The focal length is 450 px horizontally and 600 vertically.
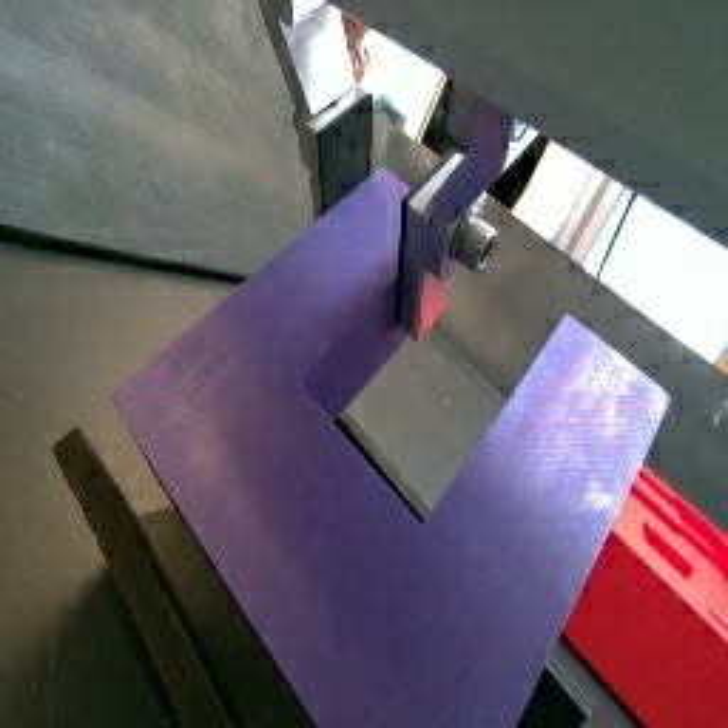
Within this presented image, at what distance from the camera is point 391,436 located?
0.976 feet

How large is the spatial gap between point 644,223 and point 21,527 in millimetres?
707

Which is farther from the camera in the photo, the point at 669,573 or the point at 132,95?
the point at 132,95

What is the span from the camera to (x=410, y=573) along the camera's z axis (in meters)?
0.133

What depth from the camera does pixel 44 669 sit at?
104mm

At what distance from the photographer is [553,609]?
5.09 inches

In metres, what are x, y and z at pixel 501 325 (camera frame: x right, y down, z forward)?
(0.179, -0.035, 0.542)

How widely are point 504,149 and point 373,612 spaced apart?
0.120m

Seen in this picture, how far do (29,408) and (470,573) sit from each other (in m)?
0.154

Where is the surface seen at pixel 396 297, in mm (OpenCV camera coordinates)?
(18, -22, 196)

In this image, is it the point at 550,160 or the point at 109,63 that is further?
the point at 550,160

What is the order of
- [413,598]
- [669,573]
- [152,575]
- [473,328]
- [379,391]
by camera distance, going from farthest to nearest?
[473,328], [379,391], [669,573], [413,598], [152,575]

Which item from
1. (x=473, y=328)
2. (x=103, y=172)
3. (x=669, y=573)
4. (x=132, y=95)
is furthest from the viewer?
(x=473, y=328)

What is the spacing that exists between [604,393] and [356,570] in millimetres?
106

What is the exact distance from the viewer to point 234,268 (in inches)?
12.86

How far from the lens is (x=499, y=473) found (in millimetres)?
150

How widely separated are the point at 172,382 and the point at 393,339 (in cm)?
10.0

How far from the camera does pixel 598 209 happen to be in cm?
55.7

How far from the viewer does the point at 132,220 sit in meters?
0.261

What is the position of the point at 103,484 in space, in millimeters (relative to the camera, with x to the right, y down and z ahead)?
(-81, 29, 141)

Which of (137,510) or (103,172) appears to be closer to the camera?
(137,510)

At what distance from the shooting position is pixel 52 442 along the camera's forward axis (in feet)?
0.489

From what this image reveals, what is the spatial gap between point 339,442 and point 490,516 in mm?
53
